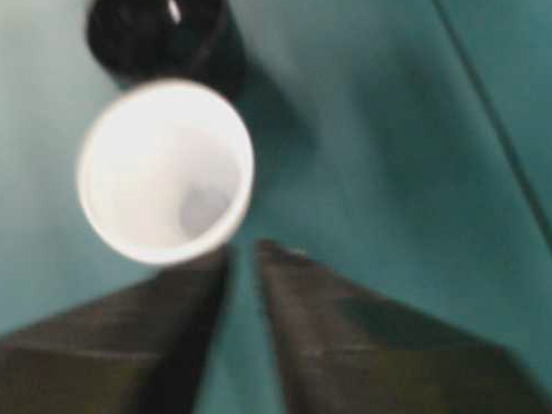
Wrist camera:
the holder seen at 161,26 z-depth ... 38 centimetres
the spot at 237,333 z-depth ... 35 centimetres
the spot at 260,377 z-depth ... 34 centimetres
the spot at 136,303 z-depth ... 8 centimetres
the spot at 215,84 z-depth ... 36 centimetres
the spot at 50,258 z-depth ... 37 centimetres
